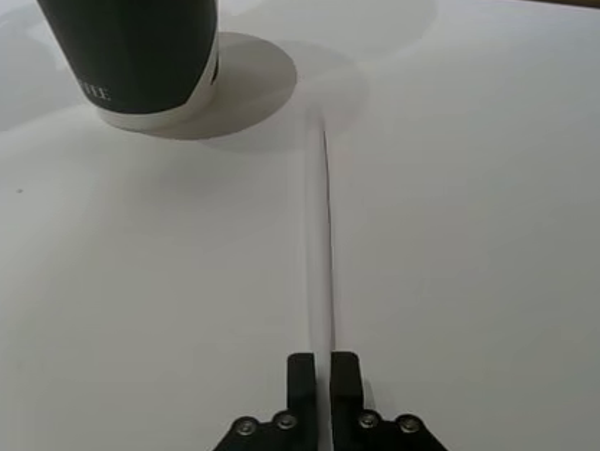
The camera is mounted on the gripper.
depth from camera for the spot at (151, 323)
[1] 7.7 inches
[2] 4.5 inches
1
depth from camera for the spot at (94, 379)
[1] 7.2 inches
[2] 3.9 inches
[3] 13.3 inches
1
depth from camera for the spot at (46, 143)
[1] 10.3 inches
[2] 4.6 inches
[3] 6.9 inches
1
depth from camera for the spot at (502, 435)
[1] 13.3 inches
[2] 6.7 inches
2
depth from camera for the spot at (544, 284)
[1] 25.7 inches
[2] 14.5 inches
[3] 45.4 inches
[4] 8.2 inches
4
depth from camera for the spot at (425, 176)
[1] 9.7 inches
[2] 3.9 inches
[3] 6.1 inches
1
